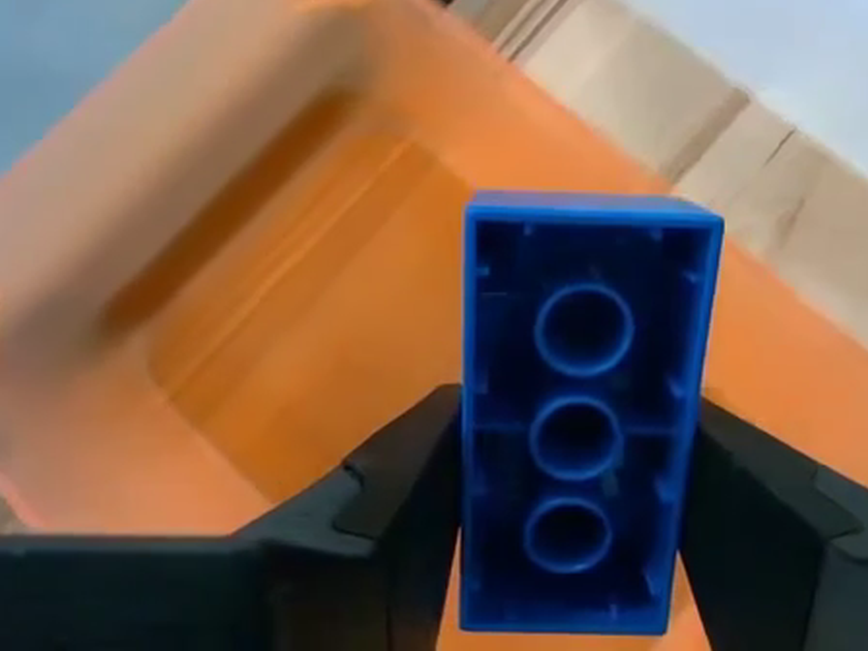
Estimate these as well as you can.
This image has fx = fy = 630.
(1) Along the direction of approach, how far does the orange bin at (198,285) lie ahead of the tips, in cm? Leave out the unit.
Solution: 8.1
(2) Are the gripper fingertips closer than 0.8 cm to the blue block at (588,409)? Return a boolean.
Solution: false
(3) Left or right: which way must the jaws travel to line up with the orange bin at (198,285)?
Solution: left
